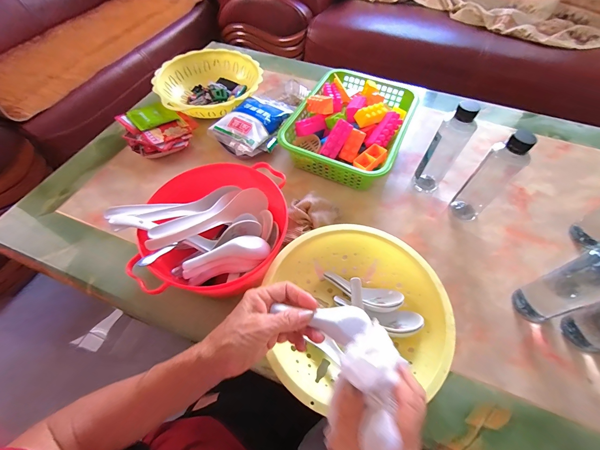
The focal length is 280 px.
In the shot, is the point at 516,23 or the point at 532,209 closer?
the point at 532,209

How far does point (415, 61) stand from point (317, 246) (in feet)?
3.359

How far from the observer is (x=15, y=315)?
907mm

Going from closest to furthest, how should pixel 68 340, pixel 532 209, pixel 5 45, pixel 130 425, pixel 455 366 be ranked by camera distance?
pixel 130 425 → pixel 455 366 → pixel 532 209 → pixel 68 340 → pixel 5 45

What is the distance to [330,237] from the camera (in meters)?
0.444

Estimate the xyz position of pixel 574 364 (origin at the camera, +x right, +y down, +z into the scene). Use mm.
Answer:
(388, 197, 395)

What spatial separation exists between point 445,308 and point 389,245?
0.116m

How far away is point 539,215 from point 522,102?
633 millimetres

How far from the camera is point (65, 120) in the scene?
878mm

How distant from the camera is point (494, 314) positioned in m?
0.432

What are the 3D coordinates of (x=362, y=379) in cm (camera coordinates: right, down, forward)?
(4.9, 12.1, 21.9)

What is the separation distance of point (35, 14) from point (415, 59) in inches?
61.67

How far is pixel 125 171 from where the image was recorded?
0.578m

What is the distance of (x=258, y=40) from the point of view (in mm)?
1313

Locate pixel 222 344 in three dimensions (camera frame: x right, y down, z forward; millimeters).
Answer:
(-75, 116, 271)

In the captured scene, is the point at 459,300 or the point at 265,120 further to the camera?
the point at 265,120

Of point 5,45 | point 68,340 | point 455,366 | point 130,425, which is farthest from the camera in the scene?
point 5,45

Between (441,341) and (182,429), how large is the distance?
38.7 cm

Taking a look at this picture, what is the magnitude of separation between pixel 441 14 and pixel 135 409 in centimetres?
156.0

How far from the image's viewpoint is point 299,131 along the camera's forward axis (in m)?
0.556

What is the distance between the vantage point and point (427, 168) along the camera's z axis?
526mm

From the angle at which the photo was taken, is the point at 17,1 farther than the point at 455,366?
Yes

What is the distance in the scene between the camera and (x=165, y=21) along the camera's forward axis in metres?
1.136
